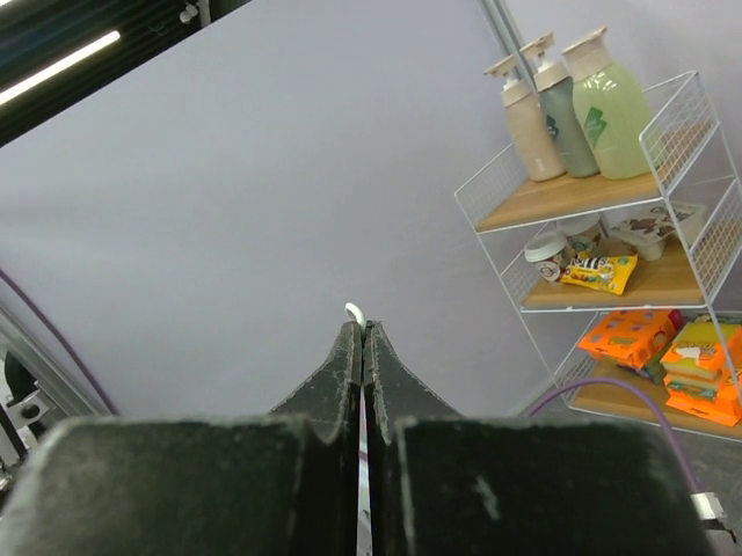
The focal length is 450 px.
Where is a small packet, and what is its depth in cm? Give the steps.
Position in the image: (606, 275)
Opposite edges: (598, 258), (600, 290)
Span in pixels = sqrt((600 - 598)^2 + (290 - 258)^2) = 32 px
Actual span ≈ 5.1 cm
Depth = focal length * actual span / span in pixels = 450 * 5.1 / 32 = 71.7 cm
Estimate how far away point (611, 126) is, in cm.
54.8
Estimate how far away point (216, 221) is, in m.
0.73
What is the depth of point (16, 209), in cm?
62.6
